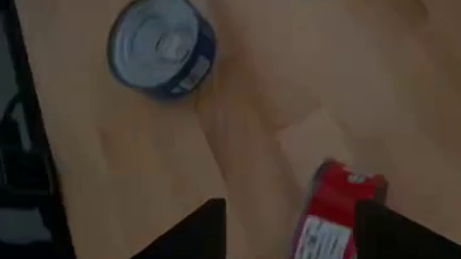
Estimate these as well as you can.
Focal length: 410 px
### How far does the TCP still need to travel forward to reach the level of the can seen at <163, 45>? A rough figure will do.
Estimated 23 cm.

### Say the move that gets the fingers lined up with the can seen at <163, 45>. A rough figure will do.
8 cm to the left and 1 cm up.

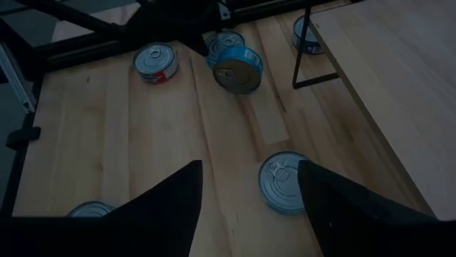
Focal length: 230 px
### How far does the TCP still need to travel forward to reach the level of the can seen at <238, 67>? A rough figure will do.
Estimated 29 cm.

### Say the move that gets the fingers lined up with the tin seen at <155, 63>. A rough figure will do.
16 cm to the left and 2 cm up.

